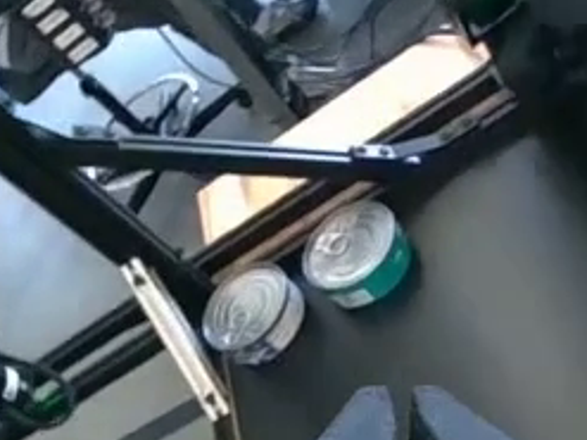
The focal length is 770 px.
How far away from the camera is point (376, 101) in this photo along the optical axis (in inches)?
29.44

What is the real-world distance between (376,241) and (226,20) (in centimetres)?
126.6

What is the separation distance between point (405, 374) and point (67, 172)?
0.974 ft

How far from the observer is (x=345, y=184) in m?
0.69

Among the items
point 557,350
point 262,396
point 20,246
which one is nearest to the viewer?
point 557,350

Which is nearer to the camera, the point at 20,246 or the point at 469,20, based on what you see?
the point at 469,20

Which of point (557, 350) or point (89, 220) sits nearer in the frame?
point (557, 350)

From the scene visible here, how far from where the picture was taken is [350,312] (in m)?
0.63

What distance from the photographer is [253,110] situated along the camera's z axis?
2.19 meters

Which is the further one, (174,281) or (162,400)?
(162,400)

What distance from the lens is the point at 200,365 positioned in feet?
2.14

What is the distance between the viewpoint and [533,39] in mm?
556

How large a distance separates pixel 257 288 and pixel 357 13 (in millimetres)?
1740

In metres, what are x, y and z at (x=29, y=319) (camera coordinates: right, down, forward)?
(-0.816, 0.315, 2.423)

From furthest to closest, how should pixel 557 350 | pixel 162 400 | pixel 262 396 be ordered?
pixel 162 400, pixel 262 396, pixel 557 350

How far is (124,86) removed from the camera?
2.60 metres

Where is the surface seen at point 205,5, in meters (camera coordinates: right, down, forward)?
(-0.182, -0.449, 1.701)

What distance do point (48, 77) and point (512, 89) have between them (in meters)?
1.42

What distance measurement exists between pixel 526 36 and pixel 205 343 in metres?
0.38

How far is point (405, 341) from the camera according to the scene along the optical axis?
576 mm

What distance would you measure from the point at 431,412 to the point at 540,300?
1.528 ft

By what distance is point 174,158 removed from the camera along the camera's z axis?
0.61 metres

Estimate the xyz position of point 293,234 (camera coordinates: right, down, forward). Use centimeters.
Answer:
(0.1, 1.4, 70.2)
